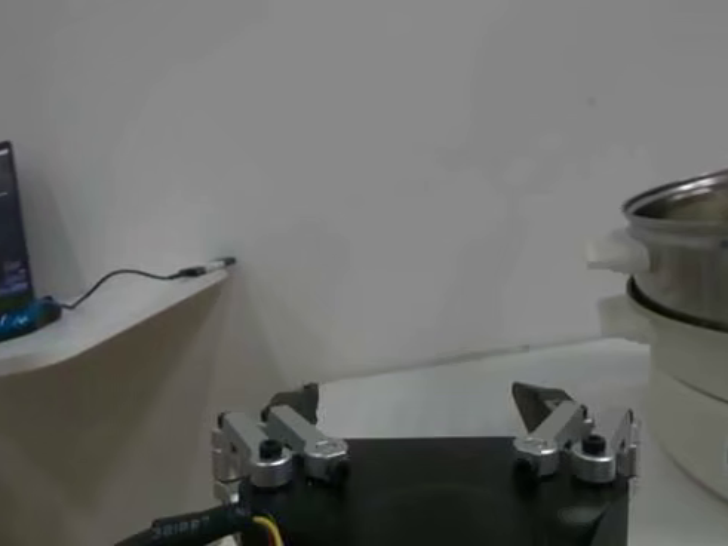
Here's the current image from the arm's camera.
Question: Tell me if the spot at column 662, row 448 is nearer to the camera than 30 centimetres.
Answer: No

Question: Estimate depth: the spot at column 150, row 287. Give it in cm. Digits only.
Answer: 67.5

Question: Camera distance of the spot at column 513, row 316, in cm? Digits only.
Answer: 69.4

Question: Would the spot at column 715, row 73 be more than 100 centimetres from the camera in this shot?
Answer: No

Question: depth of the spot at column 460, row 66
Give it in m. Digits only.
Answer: 0.638

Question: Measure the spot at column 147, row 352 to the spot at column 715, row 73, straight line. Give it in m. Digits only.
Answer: 0.917

